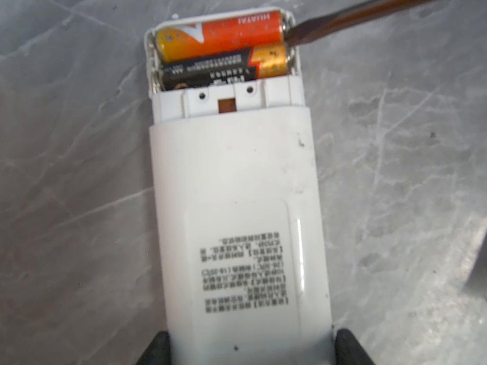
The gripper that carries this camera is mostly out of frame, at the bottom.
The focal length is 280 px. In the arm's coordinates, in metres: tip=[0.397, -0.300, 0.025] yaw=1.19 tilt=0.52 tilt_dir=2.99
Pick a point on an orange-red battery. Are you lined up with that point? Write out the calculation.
Orange-red battery: at (207, 38)
Spot straight below the gripper: (252, 349)
Offset right in the picture ≈ -0.014 m
Offset up in the picture ≈ 0.097 m
Picture right, in the arm's axes = (cos(yaw), sin(yaw)) = (cos(1.19), sin(1.19)) = (0.372, 0.928)
Picture up, in the arm's axes = (-sin(yaw), cos(yaw)) = (-0.928, 0.372)
Move = offset right · picture right + offset up · picture up = -0.014 · (0.372, 0.928) + 0.097 · (-0.928, 0.372) = (-0.095, 0.023) m
New position = tip + move = (0.397, -0.300) + (-0.095, 0.023) = (0.302, -0.277) m
Length of the move = √((-0.095)² + 0.023²) = 0.098 m
Lined up (within 0.02 m)? 0.098 ≥ 0.02, so no
